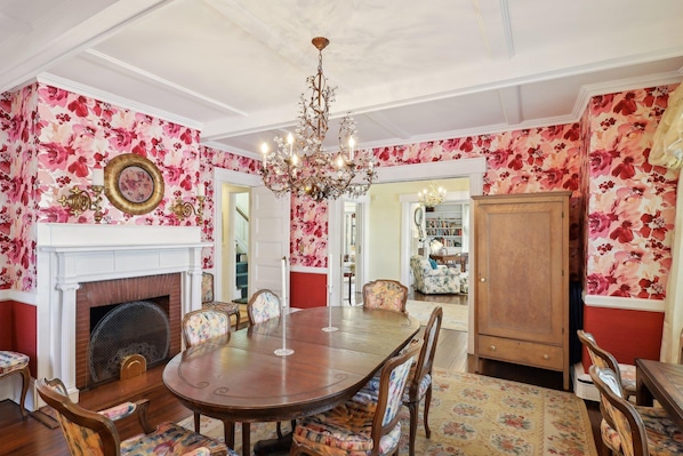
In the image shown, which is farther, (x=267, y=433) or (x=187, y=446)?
(x=267, y=433)

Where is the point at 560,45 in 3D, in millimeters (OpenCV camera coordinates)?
(1444, -1207, 2396)

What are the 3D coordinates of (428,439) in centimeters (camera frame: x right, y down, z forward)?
(59, 142, 244)

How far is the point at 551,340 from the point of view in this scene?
3.32 m

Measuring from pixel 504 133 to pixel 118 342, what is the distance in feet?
14.7

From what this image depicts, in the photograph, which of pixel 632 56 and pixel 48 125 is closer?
pixel 632 56

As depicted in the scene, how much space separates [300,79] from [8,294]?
118 inches

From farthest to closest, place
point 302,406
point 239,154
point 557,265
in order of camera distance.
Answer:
1. point 239,154
2. point 557,265
3. point 302,406

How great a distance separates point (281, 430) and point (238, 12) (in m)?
2.63

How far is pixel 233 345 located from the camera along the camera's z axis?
2.20m

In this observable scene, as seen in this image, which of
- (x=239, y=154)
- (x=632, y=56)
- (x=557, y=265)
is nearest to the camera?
(x=632, y=56)

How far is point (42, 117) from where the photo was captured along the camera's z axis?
9.07ft

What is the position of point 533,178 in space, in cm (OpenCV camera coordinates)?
(207, -53, 391)

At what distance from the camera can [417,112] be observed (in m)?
3.55

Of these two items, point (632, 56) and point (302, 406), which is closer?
point (302, 406)

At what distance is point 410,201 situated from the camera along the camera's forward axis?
8.20 meters

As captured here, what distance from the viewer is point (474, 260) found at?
3.95 m

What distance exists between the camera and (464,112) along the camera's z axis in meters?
3.55

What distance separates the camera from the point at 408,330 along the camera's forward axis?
102 inches

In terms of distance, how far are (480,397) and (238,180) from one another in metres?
3.91

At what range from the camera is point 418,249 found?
9.54 m

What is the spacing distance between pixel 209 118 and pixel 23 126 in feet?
5.13

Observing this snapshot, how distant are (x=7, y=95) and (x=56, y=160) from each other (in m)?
0.77
